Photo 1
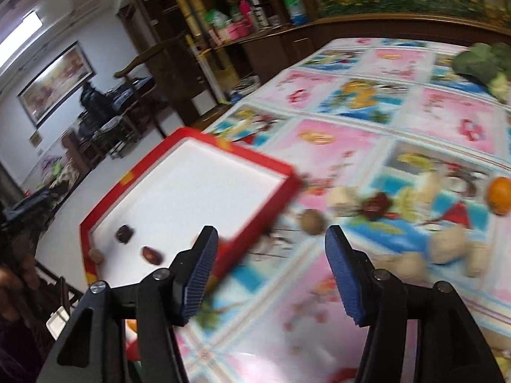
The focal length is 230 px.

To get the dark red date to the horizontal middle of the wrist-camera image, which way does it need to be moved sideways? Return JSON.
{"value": "left"}
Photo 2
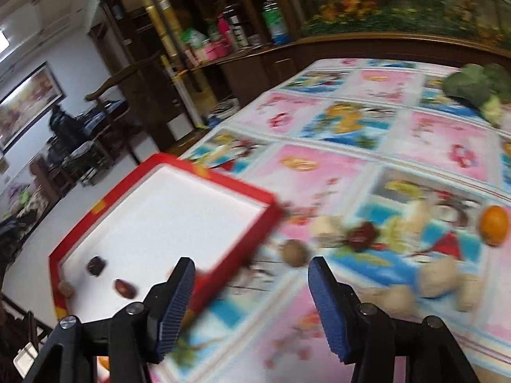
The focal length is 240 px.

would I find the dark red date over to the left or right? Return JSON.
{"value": "right"}
